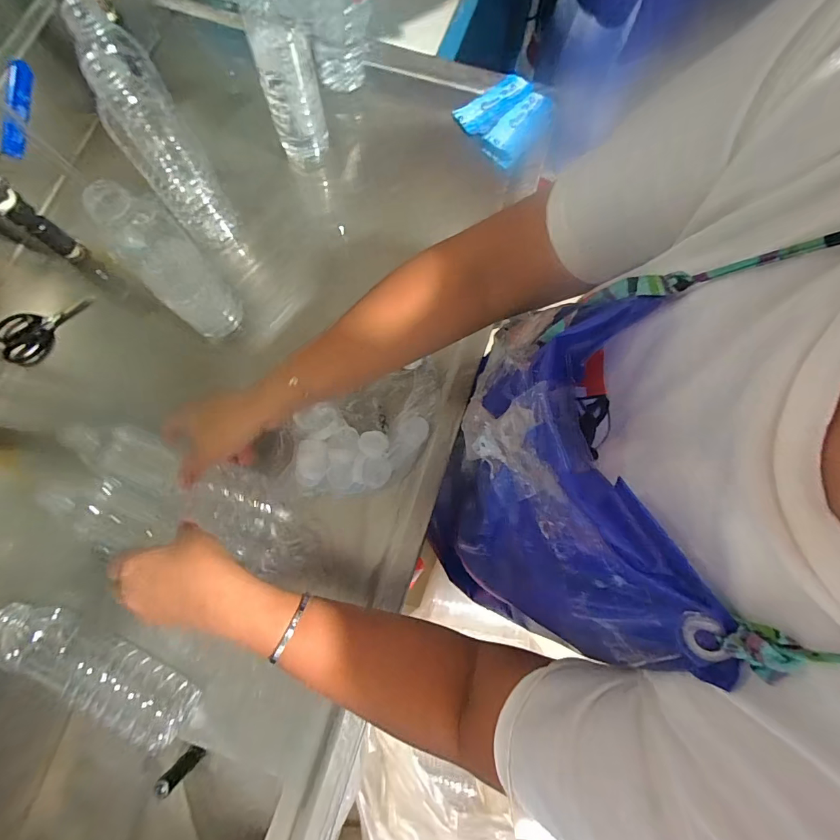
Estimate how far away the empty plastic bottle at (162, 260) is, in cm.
40.7
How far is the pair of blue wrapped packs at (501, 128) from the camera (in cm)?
55.9
